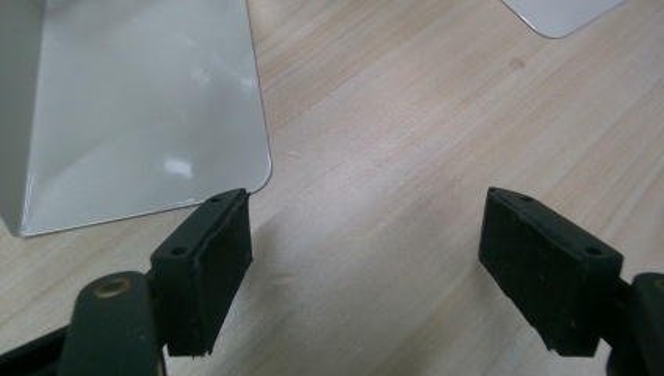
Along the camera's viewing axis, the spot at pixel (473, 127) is 13.1 cm out.
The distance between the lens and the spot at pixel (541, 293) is 7.2 cm.
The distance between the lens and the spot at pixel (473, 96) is 13.6 cm.
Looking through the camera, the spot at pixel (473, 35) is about 14.7 cm away.
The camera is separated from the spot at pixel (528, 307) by 7.7 cm.
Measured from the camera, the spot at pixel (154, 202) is 11.8 cm away.
